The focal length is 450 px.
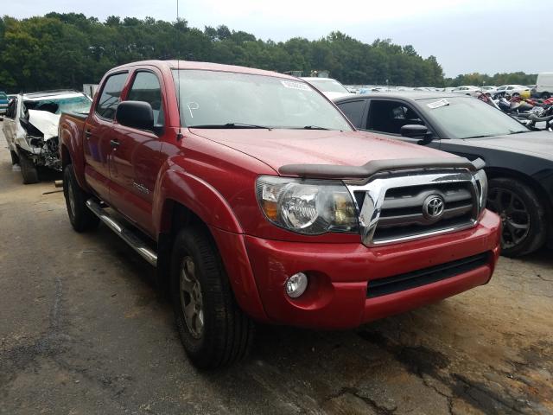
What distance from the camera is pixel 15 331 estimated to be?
3.01 meters

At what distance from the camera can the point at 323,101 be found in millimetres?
3895

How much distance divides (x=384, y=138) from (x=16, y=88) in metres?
76.7

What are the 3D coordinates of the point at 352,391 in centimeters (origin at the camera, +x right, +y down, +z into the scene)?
(40, 97, 235)

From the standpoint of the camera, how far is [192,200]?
2365mm

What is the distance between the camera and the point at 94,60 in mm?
65250

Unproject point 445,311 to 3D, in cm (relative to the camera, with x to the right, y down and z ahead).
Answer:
(123, 76, 324)

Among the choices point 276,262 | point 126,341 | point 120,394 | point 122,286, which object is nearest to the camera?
point 276,262

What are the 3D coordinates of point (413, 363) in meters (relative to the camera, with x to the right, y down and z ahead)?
(0.80, 0.91, 2.59)

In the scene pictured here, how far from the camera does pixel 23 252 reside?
4.67m

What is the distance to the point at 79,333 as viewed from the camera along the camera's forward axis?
298 cm

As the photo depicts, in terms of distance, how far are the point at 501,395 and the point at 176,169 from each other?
84.2 inches

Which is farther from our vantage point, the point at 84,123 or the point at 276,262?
the point at 84,123

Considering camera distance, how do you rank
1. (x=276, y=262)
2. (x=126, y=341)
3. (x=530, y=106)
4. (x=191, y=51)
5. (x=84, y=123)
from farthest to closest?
(x=530, y=106), (x=191, y=51), (x=84, y=123), (x=126, y=341), (x=276, y=262)

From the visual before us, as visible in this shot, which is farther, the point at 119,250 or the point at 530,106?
the point at 530,106

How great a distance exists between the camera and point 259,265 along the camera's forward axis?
1992mm

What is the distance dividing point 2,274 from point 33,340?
1.47 meters

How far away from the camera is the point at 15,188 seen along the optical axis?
8570 millimetres

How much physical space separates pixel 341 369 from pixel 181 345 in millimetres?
1021

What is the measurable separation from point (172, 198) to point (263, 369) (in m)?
1.11

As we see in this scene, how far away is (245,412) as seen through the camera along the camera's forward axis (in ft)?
7.23

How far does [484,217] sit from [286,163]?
1.36 m

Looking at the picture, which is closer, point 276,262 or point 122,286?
point 276,262
